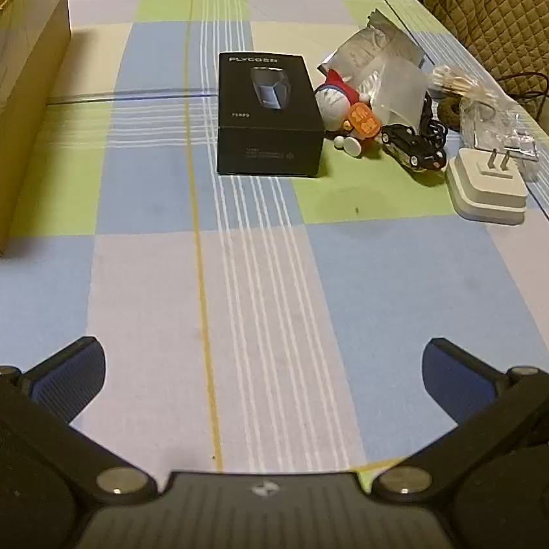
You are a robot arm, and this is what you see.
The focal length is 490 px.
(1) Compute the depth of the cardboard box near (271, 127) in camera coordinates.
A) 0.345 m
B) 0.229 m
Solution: A) 0.345 m
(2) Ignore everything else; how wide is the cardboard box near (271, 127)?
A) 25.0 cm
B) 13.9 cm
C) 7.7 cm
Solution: C) 7.7 cm
